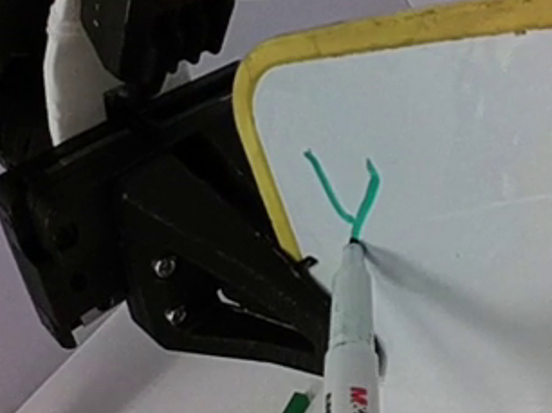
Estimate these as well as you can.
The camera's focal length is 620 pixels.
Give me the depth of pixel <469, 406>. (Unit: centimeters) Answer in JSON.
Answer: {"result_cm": 14.9}
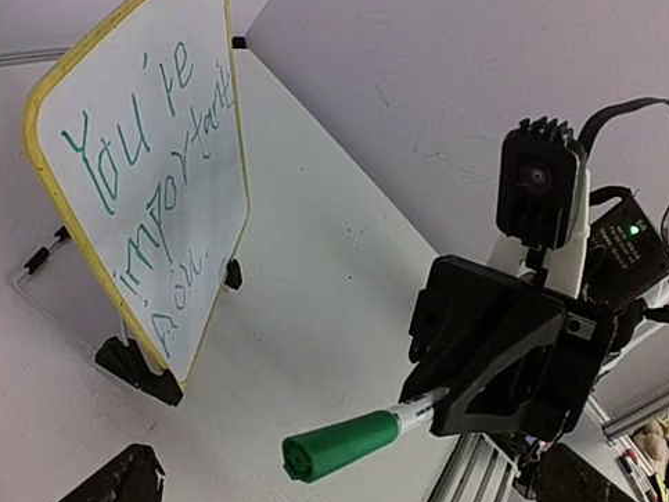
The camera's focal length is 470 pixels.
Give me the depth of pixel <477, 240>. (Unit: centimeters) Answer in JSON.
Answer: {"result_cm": 78.2}
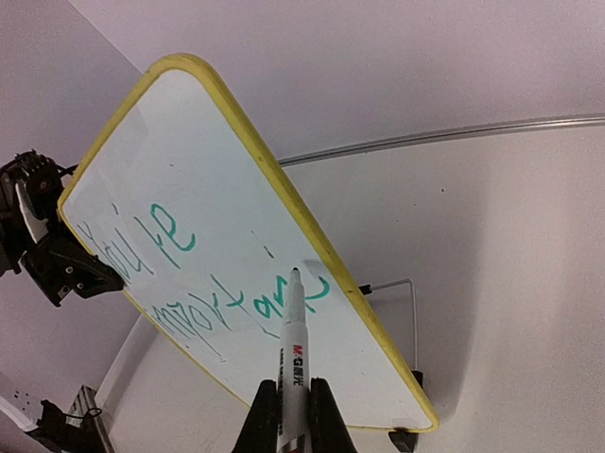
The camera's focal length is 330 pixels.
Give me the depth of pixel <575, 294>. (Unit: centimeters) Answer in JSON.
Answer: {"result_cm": 21.0}
